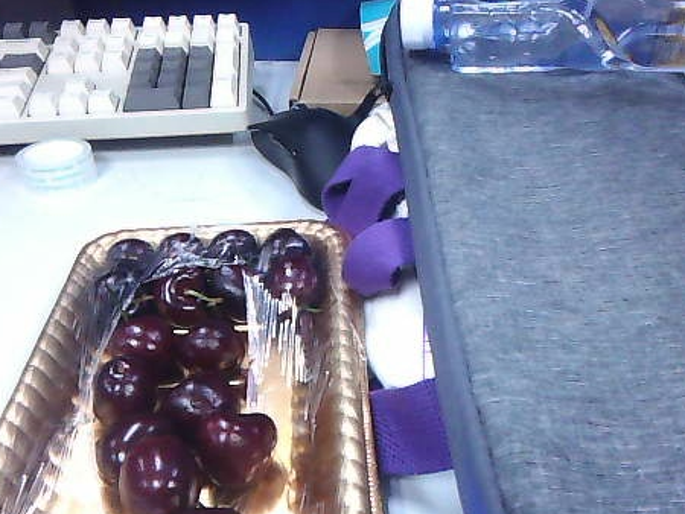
the point at <420, 128> minus the cherry tray at <31, 425> depth (centimetres): 7.1
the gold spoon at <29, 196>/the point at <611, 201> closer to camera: Not in this picture.
